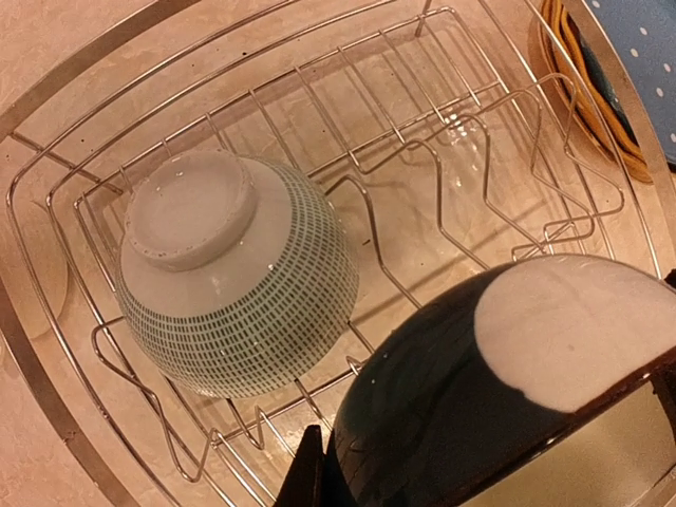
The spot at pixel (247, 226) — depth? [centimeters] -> 11.9
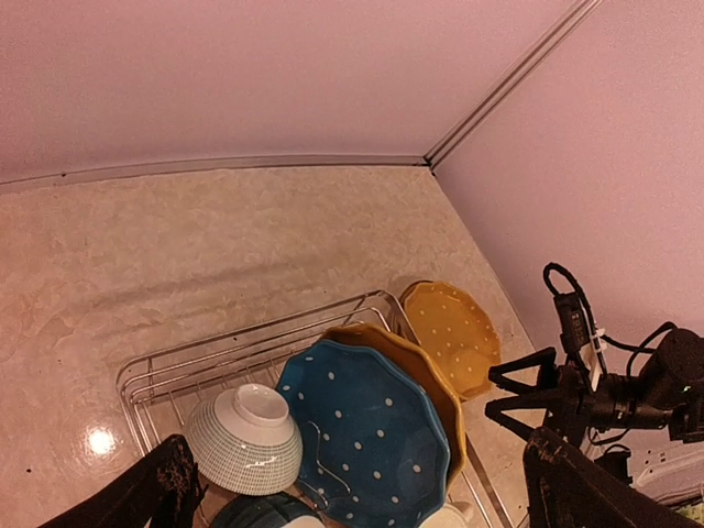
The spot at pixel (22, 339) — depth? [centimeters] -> 29.1
